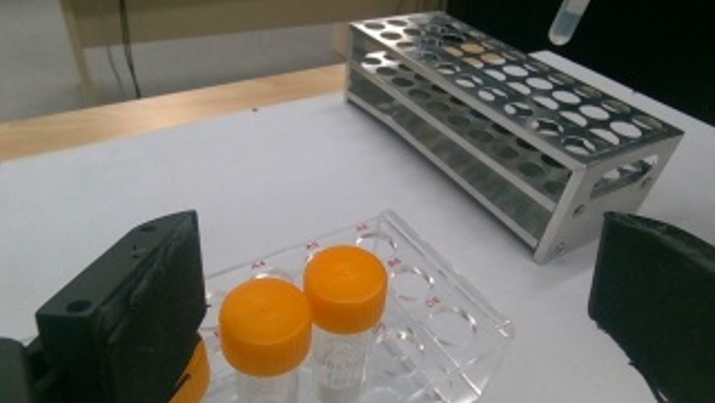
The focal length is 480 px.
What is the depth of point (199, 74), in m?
2.062
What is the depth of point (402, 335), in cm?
16.7
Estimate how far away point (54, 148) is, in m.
0.393
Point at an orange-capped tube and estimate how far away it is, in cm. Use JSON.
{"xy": [263, 312], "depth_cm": 10.6}
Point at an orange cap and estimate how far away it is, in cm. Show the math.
Pixel: (346, 272)
Edges: (346, 246), (346, 332)
Size in pixels = 332 - 246 = 86 px
Physical size: about 2.2 cm
Depth = focal length * physical size / size in pixels = 480 * 2.2 / 86 = 12.3 cm
